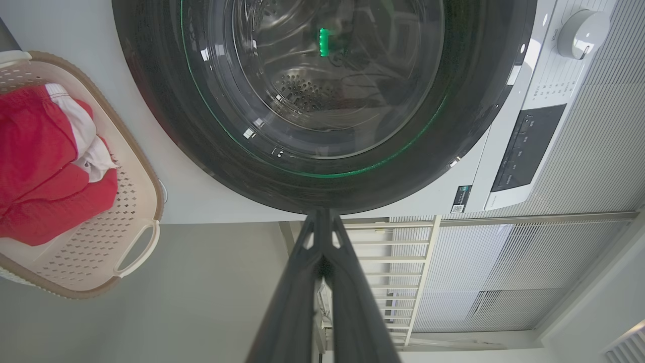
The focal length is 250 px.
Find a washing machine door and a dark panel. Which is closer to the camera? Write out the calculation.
Washing machine door: pixel (473, 101), depth ~ 31.5 cm
Dark panel: pixel (526, 146), depth ~ 40.6 cm
Depths: 31.5 < 40.6
Answer: washing machine door
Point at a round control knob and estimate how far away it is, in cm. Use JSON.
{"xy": [580, 31], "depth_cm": 28.9}
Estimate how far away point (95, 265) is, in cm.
35.4
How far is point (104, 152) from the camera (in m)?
0.400
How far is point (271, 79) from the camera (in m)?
0.387
